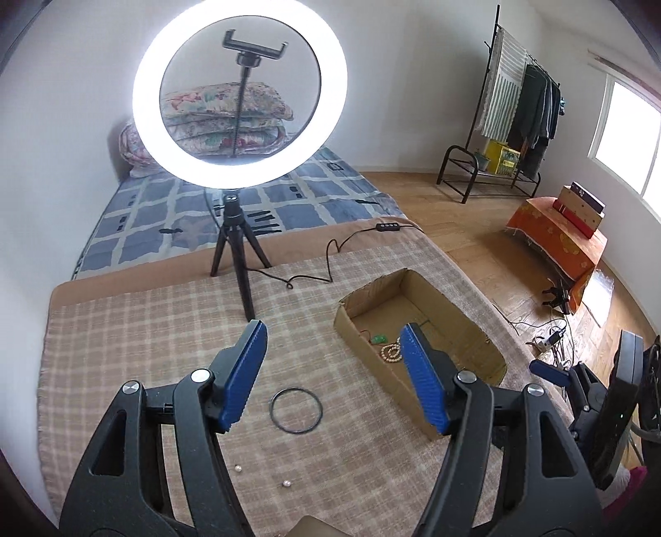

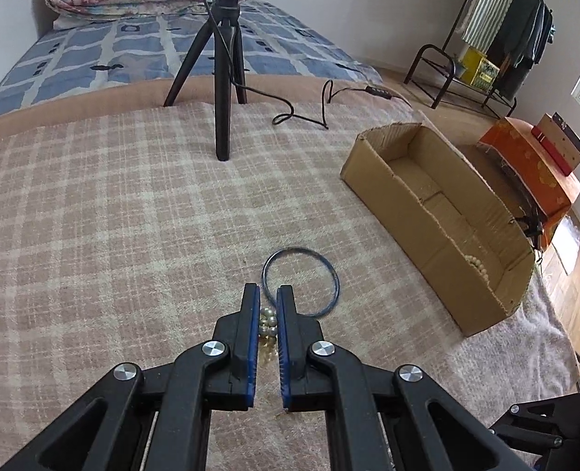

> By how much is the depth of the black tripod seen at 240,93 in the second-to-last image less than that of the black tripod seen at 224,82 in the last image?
4.1 cm.
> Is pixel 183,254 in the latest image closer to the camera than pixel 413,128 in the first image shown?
Yes.
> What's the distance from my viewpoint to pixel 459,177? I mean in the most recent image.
35.8 cm.
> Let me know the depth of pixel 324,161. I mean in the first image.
105.2 cm.
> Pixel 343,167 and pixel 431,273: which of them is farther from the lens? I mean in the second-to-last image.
Pixel 343,167.
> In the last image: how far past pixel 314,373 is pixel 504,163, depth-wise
123.9 cm.
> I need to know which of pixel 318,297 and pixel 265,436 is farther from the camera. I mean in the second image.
Pixel 318,297.
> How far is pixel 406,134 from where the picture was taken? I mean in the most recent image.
37.0 cm.
